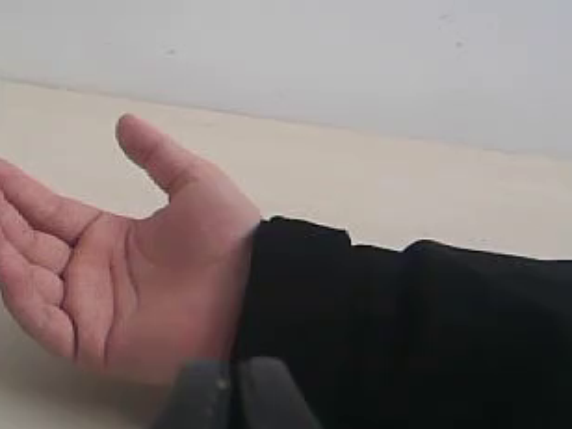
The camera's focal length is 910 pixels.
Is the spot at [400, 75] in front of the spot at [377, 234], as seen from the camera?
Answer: Nope.
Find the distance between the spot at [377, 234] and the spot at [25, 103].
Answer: 28.7 centimeters.
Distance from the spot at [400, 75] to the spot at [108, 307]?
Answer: 39.6 centimeters.
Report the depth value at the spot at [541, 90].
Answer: 68.3 centimeters.
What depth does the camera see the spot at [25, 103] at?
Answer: 67.1 centimeters.
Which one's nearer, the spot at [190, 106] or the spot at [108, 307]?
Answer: The spot at [108, 307].
